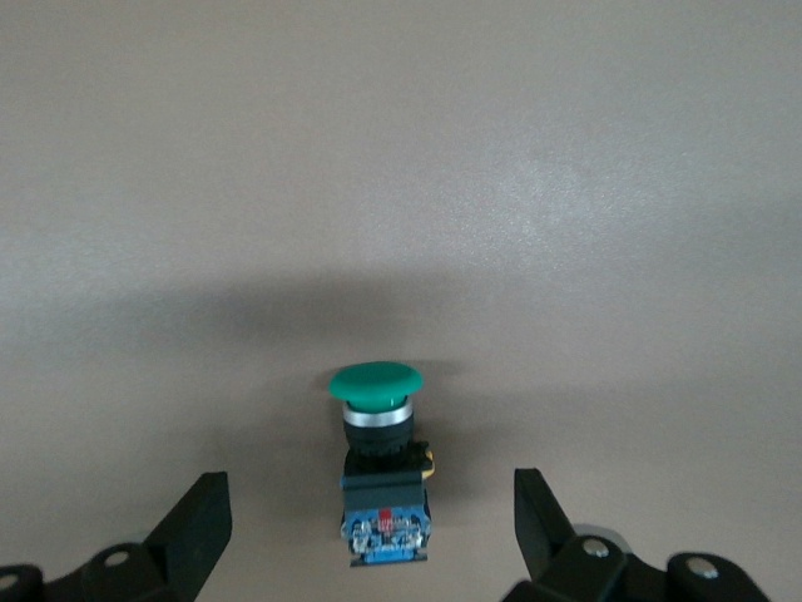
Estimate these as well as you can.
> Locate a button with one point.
[379, 465]
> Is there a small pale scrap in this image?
no
